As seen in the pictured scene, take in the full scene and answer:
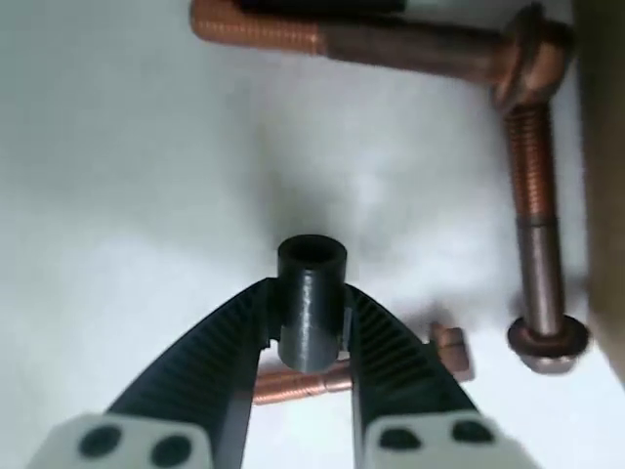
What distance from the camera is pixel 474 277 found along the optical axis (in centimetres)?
12.9

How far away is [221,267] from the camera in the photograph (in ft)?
0.440

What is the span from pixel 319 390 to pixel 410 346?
50mm

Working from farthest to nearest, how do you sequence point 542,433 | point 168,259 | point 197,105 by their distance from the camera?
point 542,433 > point 168,259 > point 197,105

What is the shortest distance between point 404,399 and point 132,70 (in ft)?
0.320

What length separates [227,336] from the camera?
0.106 meters

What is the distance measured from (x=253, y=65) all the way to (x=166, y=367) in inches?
2.80

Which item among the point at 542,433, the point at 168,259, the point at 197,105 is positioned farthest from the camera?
the point at 542,433

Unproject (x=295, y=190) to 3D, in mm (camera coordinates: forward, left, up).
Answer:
(120, 7, 12)

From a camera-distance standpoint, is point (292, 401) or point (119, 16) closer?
point (119, 16)

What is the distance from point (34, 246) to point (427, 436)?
0.126 m

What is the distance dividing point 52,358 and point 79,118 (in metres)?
0.093

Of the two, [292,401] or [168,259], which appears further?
[292,401]

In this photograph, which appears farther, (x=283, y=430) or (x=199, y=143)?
(x=283, y=430)

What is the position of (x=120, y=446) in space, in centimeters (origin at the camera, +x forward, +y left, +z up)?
(7.1, 3.2, -3.4)

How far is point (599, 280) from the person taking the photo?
11.7 centimetres

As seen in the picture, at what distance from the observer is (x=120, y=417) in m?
0.077

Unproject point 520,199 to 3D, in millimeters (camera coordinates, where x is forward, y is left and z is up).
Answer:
(108, -48, 9)

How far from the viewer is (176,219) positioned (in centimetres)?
12.7

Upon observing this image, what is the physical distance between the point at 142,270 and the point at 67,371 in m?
0.059

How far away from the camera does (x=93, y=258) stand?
0.446 feet

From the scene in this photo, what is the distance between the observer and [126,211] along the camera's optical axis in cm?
12.7

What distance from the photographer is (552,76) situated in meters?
0.088
